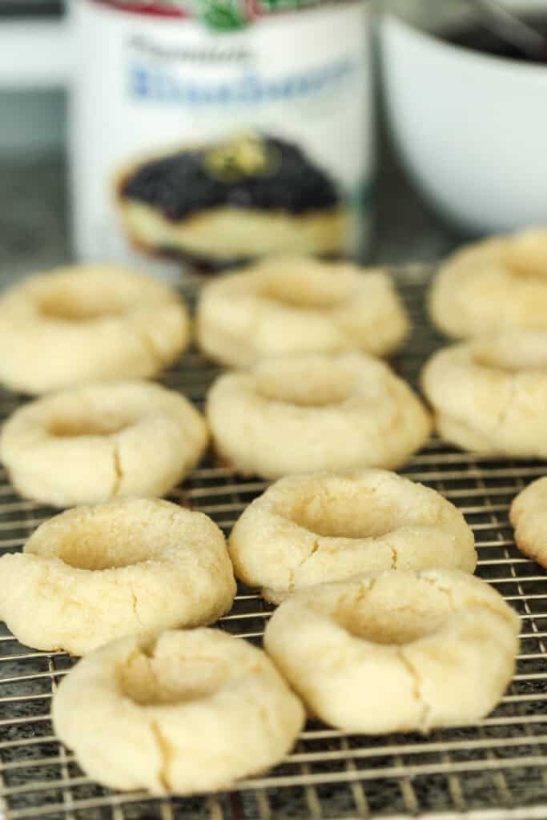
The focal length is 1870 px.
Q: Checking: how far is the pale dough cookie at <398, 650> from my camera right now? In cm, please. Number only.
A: 41.0
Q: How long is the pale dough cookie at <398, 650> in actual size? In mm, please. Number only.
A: 55
